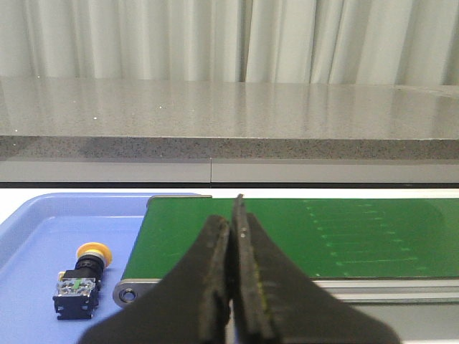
1. To swap the places of the green conveyor belt @ (287, 232) and the button @ (81, 282), which way in the image must the button @ (81, 282) move, left or right?
Right.
2. If someone looked at this image through the back of the sheet, on which side of the button @ (81, 282) would they see the green conveyor belt @ (287, 232), right or left?
Left.
3. To get the blue tray @ (43, 237) out of the picture by the shortest sideways route, do I slide it right or left?
Left.
